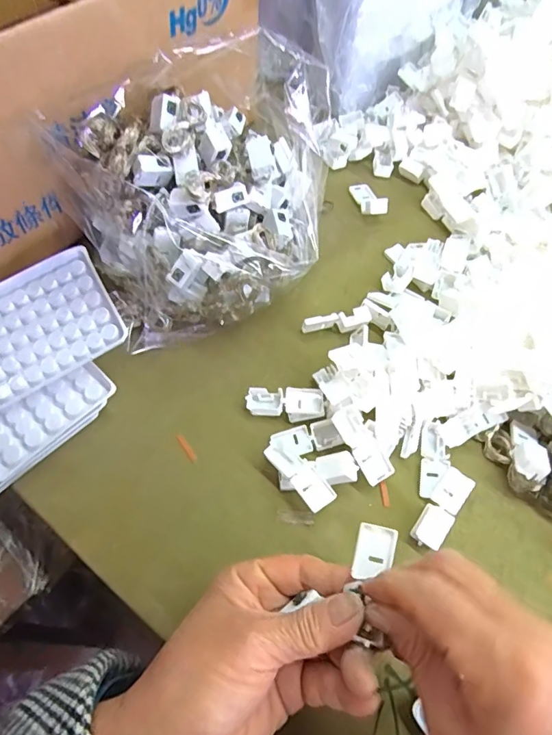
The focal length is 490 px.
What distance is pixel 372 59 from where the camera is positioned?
494 mm

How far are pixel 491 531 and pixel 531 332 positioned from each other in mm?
153

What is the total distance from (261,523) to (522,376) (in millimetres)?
211

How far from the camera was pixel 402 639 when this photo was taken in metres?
0.214

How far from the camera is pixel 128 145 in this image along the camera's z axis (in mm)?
344

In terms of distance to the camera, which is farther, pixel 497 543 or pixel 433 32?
pixel 433 32

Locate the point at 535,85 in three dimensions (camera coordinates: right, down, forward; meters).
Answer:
(0.238, -0.258, 0.449)

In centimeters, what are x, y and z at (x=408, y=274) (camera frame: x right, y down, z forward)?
(11.5, -8.1, 42.6)

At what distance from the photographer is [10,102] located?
308mm

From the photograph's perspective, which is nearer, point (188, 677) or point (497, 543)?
point (188, 677)

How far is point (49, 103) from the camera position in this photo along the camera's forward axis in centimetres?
32.7

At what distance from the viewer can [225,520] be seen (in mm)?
327

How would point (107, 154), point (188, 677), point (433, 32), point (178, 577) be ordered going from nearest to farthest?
point (188, 677) → point (178, 577) → point (107, 154) → point (433, 32)

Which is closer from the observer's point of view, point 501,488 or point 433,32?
point 501,488

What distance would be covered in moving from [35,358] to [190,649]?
0.219 metres

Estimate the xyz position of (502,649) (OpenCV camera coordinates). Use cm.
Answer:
(7.9, 9.9, 17.2)

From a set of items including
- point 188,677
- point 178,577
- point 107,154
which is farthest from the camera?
point 107,154

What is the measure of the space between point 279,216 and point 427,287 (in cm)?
15.0

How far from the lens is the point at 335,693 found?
0.757 feet

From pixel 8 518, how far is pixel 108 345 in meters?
0.147

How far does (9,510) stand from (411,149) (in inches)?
18.86

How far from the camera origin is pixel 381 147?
0.499 metres

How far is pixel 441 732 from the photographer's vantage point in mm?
189
